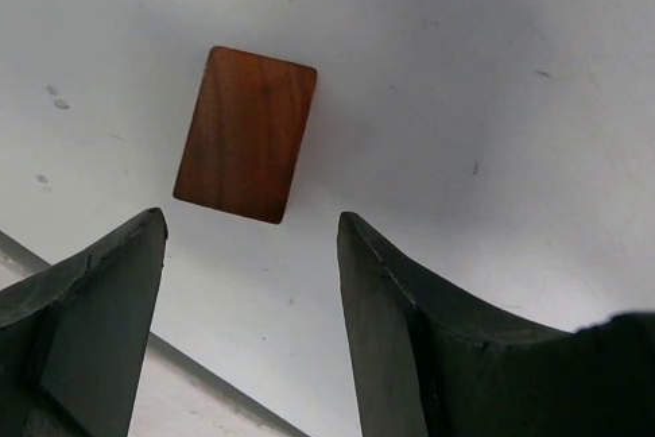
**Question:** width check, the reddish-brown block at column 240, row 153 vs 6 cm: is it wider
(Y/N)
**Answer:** N

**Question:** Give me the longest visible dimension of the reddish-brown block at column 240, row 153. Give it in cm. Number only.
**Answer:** 4.4

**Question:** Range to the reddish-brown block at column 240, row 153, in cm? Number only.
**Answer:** 14.1

